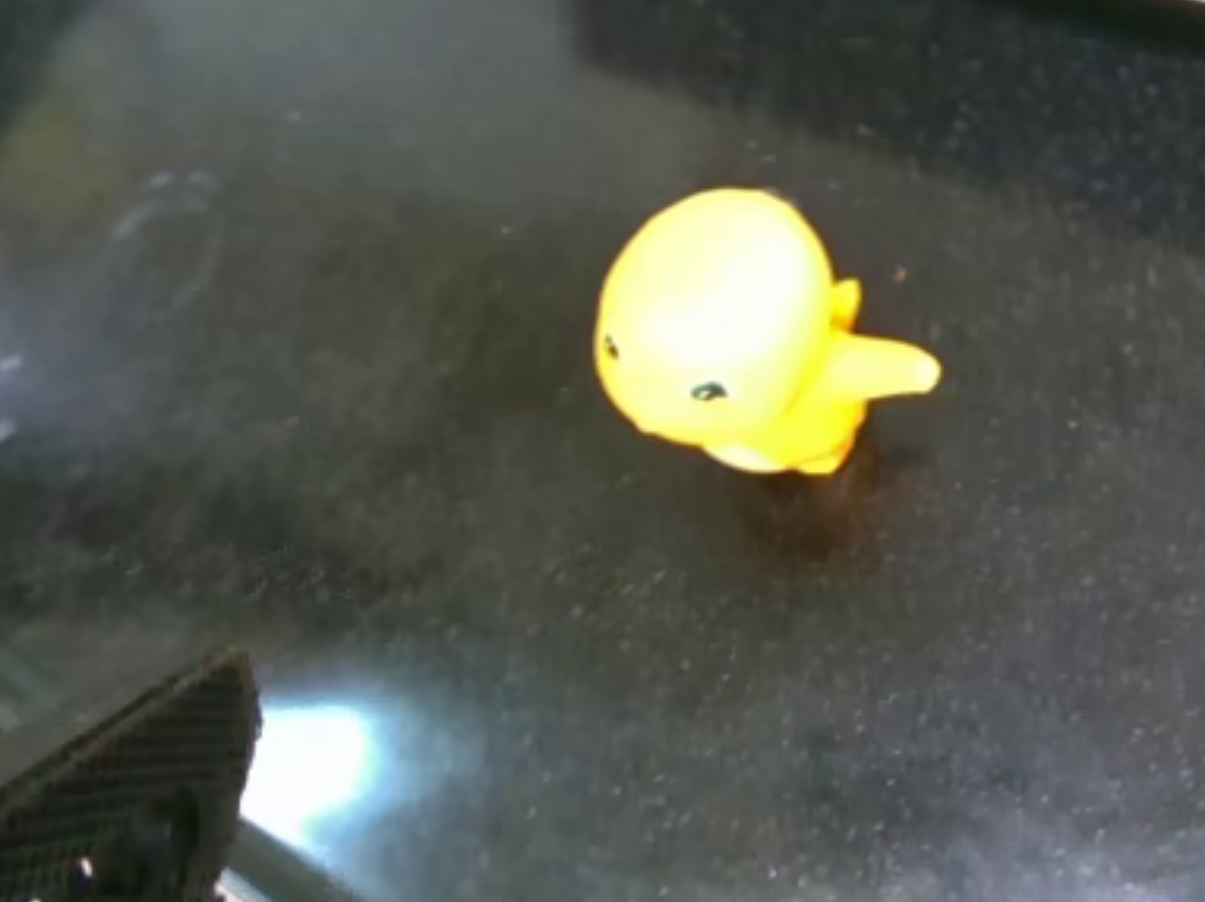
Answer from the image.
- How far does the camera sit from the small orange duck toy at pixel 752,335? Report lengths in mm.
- It's about 260 mm away.
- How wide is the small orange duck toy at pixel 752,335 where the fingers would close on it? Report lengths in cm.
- Maybe 6.5 cm.
